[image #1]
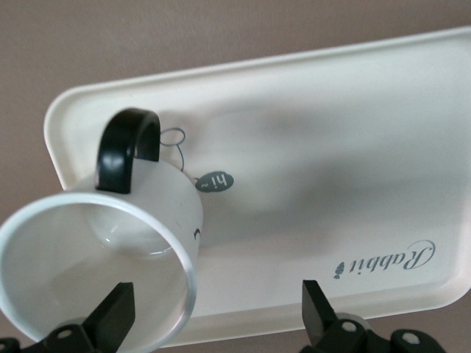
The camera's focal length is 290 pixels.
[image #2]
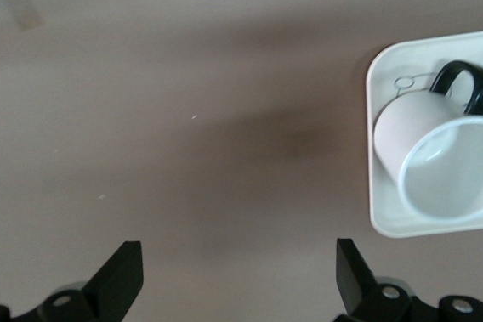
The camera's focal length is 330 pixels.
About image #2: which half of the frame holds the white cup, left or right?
right
